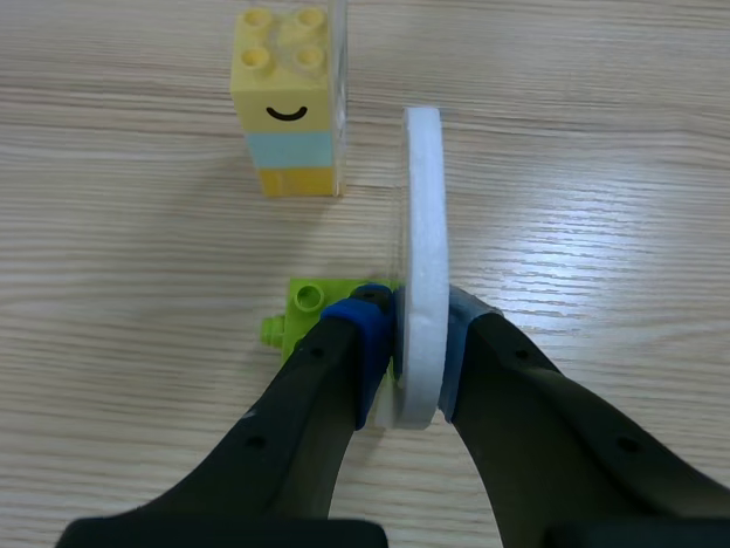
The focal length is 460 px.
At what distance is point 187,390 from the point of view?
0.533ft

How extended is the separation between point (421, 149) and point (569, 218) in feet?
0.32

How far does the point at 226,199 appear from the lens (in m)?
0.19

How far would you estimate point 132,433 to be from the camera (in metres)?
0.16

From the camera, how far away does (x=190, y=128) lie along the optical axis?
0.21 m

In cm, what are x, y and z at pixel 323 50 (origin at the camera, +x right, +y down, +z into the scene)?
(-1.2, -6.7, 14.0)

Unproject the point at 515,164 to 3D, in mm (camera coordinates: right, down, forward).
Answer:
(65, -47, 199)

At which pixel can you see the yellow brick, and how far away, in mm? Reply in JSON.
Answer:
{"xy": [286, 107], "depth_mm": 145}

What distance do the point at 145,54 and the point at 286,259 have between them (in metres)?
0.14

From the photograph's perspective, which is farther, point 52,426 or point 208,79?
point 208,79

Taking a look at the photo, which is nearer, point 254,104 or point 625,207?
point 254,104

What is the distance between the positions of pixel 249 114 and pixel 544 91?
143 mm

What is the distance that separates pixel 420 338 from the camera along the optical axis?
0.361 ft

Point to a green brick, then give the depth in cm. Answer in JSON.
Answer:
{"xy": [297, 315], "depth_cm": 17.7}

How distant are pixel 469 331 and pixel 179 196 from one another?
0.445 feet

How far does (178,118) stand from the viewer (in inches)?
8.29

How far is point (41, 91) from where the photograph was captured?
218mm

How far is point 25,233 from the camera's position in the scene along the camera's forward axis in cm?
18.8

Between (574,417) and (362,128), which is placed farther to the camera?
(362,128)

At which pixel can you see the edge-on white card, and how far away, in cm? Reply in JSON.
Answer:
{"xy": [424, 219], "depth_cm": 11.3}
